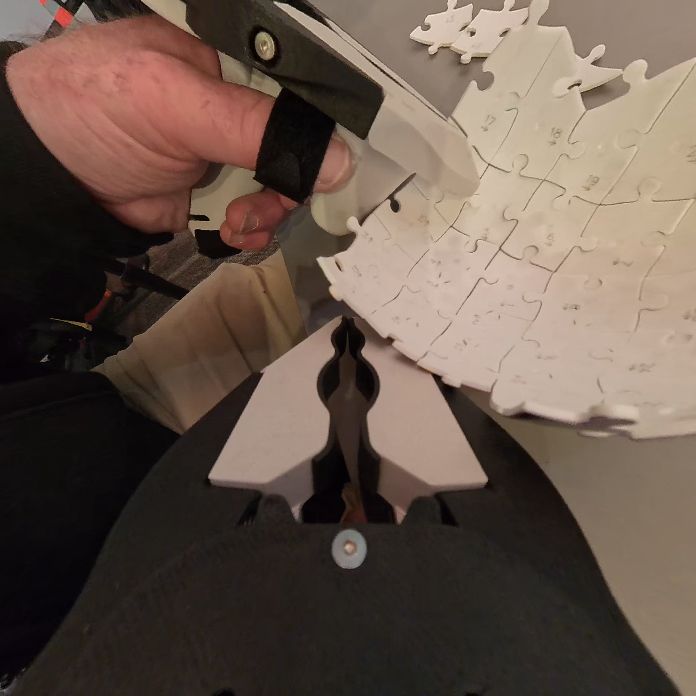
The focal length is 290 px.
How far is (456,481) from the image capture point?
64 millimetres

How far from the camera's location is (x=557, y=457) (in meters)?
0.111

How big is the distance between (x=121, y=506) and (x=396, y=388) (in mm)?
162

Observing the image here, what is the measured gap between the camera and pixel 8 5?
2.539 metres

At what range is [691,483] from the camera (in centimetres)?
9.3

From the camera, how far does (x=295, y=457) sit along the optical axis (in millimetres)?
69

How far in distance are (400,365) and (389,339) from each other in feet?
0.054

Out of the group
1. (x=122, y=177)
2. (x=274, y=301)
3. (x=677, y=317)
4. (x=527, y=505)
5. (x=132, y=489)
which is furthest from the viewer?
(x=274, y=301)

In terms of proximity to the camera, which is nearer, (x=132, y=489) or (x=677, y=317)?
(x=677, y=317)

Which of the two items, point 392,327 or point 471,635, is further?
point 392,327

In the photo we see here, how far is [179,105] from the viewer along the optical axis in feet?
0.331

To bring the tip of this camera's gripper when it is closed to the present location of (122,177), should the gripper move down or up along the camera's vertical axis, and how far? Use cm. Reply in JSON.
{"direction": "up", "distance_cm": 5.6}

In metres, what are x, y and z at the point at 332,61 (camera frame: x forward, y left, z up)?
(0.086, 0.005, 0.084)

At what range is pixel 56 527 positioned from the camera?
12.7 cm

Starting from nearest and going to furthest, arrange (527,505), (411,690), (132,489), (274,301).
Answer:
(411,690)
(527,505)
(132,489)
(274,301)

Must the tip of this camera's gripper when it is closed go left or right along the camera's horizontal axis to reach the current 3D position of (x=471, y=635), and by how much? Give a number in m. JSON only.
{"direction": "right", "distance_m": 0.017}

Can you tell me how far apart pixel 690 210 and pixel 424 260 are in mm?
82

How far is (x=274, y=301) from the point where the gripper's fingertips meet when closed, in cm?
13.7

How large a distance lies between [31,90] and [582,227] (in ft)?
0.671

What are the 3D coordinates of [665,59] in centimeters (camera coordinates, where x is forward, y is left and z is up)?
(12.4, -13.5, 12.3)

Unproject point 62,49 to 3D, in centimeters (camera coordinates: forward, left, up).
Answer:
(10.2, 10.0, 10.4)

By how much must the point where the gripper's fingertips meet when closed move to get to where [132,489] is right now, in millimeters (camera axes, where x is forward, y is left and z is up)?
(10, 120, -94)

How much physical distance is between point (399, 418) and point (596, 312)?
77 millimetres

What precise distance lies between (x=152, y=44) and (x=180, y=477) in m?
0.141

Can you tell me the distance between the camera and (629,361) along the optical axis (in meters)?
0.079

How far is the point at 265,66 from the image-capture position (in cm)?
8.6

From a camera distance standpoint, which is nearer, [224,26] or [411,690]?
[411,690]
